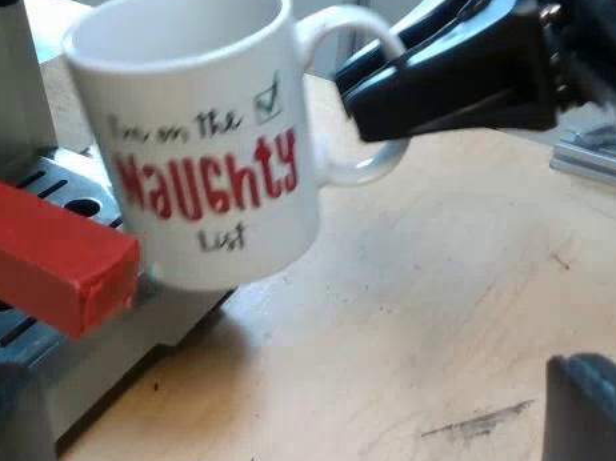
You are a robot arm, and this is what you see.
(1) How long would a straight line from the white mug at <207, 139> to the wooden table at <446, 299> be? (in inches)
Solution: 9.8 inches
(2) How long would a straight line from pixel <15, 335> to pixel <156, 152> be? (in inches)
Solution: 4.9 inches
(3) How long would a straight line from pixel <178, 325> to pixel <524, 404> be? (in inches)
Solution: 7.0 inches
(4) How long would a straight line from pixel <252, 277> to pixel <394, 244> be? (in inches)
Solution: 8.8 inches
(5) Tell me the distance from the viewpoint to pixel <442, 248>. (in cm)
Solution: 51.9 centimeters
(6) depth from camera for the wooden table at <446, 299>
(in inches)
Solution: 18.7 inches
